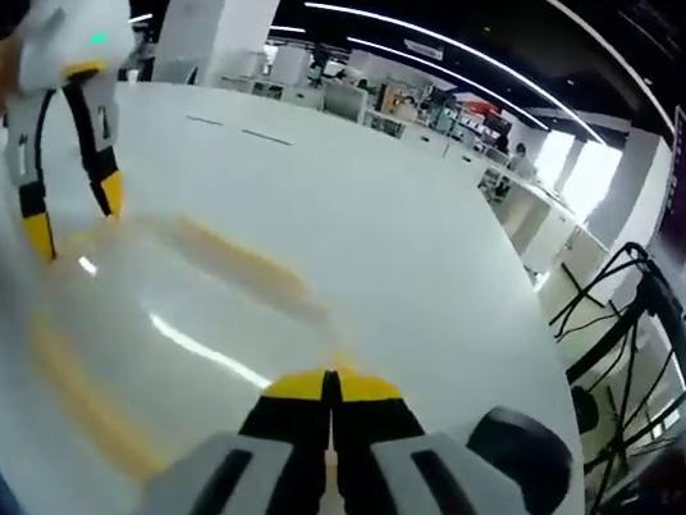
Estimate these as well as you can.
the camera and the spot at pixel (292,78) less than 4000 mm apart?
Yes.
Tell which is farther away: the spot at pixel (193,64) or the spot at pixel (309,219).
The spot at pixel (193,64).
Tell me how far into the scene the spot at pixel (414,128) sits, measured from the camera.
2185 mm.
Find how much deeper the spot at pixel (520,281) is than the spot at pixel (260,219) in this image.
80 mm.
